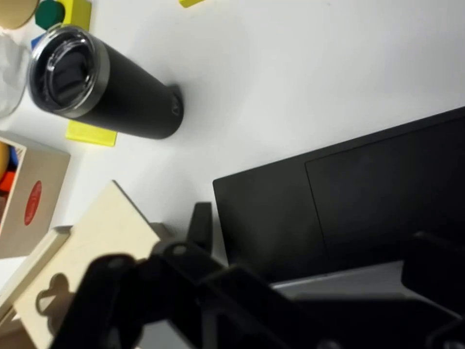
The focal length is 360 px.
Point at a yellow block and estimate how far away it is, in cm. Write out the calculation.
Pixel: (83, 132)
Endpoints: (67, 128), (115, 140)
Apparent size = √((115 - 67)² + (140 - 128)²) = 49 px
True size ≈ 6.1 cm
Depth = focal length × true size / apparent size = 360 × 6.1 / 49 = 44.8 cm
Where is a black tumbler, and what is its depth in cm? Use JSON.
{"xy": [89, 86], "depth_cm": 26.8}
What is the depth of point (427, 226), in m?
0.139
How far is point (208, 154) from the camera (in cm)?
37.8
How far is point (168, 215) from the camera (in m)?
0.387
